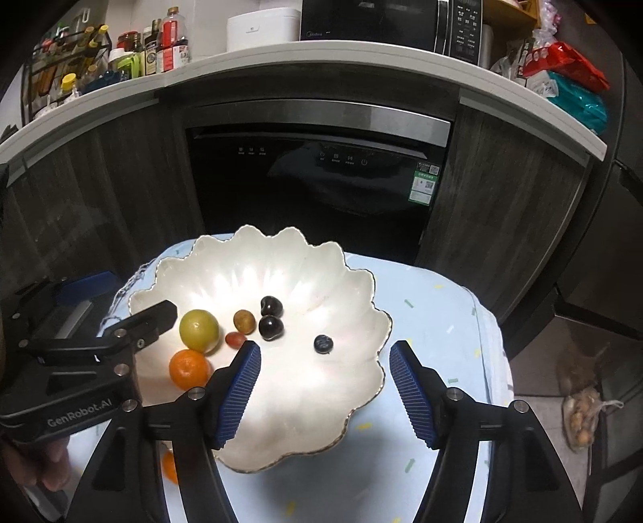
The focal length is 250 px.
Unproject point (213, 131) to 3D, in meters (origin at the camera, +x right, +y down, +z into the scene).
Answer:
(-0.255, -0.333, 0.446)

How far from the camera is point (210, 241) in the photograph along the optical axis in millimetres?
297

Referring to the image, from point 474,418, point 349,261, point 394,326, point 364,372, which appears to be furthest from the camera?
point 349,261

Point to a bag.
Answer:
(583, 414)

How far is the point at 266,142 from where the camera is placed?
44.1 centimetres

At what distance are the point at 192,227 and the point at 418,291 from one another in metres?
0.648

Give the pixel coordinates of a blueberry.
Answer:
[324,344]

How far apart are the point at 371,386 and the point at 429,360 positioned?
11.5 cm

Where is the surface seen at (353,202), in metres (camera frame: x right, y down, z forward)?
(0.058, -0.156, 0.491)

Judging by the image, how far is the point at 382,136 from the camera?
0.383 metres

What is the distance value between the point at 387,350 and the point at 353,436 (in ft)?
0.352

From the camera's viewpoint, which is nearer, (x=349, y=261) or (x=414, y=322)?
(x=414, y=322)

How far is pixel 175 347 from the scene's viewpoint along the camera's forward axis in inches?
9.51

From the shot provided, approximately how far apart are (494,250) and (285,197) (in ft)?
1.587

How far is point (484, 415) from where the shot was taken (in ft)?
0.204

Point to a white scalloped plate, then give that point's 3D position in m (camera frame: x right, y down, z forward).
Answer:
(354, 282), at (0.032, 0.005, 0.275)

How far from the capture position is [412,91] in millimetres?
302

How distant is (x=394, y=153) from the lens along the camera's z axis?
1.289 ft

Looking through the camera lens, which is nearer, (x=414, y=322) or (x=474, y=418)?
(x=474, y=418)

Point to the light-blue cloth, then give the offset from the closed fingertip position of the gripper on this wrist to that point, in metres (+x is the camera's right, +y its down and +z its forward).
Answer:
(434, 322), offset (0.141, 0.022, 0.168)

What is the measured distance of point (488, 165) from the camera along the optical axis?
34.2cm
